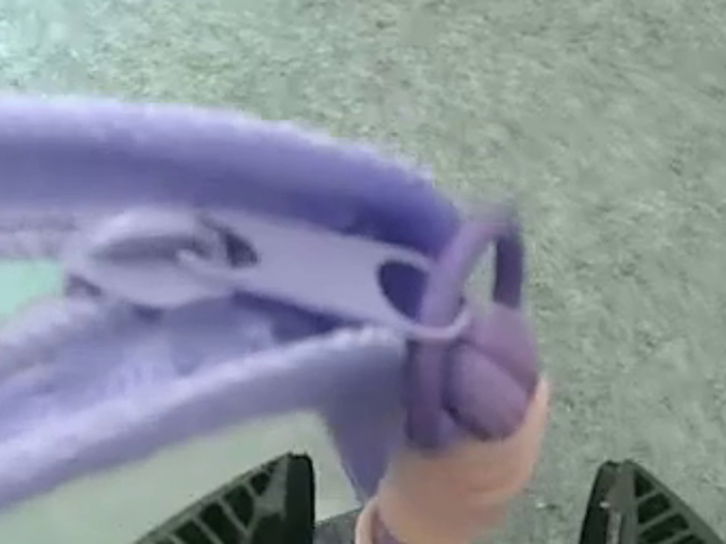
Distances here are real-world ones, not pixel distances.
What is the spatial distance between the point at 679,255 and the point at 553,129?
6.5 centimetres

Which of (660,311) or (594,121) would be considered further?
(594,121)

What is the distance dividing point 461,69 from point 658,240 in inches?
3.83

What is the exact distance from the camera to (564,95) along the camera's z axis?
1.171 feet

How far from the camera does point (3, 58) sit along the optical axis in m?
0.352

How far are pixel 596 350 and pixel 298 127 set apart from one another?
5.06 inches

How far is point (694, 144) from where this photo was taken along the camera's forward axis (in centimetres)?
34.8

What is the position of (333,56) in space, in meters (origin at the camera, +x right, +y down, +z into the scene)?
(-0.011, -0.079, 0.362)

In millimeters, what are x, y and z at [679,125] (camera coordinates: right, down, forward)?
(115, -53, 352)

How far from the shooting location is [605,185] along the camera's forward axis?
1.102 ft

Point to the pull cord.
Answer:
(461, 433)

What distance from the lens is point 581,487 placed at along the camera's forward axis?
0.901 ft

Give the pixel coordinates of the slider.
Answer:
[303, 266]

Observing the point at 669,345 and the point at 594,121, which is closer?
the point at 669,345

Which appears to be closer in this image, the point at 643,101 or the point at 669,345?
the point at 669,345

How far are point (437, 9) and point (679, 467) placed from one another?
19.7 cm

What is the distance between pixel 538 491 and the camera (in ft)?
0.896

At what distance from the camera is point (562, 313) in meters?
0.307

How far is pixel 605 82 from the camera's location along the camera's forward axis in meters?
0.362
